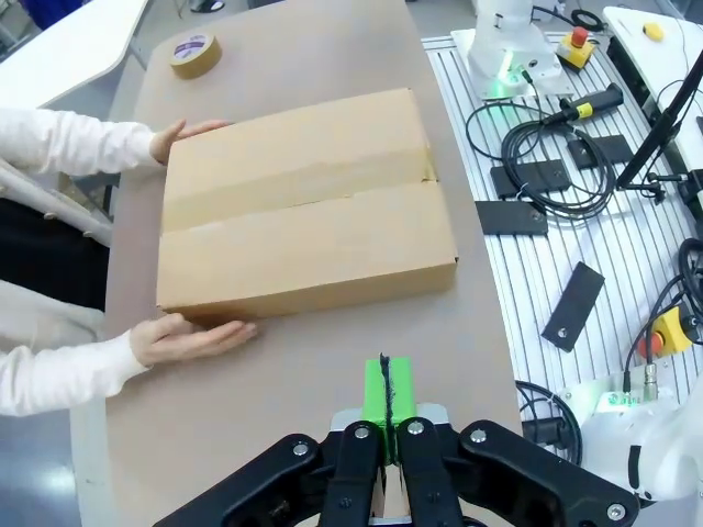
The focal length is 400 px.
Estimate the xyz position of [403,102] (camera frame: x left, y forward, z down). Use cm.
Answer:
(-7.1, 48.2, -21.4)

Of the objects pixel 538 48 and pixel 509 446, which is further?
pixel 538 48

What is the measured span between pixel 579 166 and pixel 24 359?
1.002 meters

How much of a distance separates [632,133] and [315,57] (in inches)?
27.15

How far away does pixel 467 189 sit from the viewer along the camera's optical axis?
1.770ft

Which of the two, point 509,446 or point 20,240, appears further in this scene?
point 20,240

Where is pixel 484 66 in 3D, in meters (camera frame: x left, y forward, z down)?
(-0.290, 0.742, -0.431)

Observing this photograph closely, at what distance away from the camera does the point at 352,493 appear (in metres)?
0.082

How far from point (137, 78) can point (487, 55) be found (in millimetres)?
2251

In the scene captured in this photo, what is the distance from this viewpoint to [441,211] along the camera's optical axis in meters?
0.424

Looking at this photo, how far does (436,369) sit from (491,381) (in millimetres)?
71

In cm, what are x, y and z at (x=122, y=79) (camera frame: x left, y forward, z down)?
(148.2, 210.9, -123.7)

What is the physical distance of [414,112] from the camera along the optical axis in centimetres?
47.4

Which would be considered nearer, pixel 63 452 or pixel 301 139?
pixel 301 139

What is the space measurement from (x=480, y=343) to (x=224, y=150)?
1.355 ft

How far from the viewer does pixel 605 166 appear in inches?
25.70

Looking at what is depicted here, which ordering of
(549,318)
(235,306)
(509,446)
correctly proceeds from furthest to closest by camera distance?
1. (549,318)
2. (235,306)
3. (509,446)

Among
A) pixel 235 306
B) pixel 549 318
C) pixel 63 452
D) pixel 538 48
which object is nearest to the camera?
pixel 235 306

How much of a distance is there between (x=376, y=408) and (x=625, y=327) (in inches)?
26.06

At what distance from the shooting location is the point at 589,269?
605 millimetres

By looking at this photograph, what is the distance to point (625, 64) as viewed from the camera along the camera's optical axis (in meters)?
0.993

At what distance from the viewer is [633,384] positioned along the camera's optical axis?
1.645 feet

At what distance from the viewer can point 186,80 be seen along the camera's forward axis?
0.715 m
